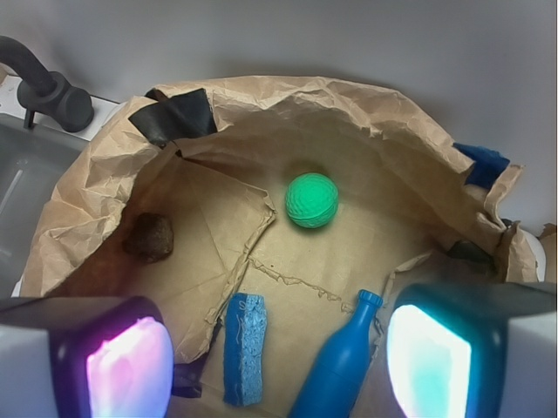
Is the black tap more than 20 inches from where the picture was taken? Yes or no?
no

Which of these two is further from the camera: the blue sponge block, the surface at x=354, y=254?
surface at x=354, y=254

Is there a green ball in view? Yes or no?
yes

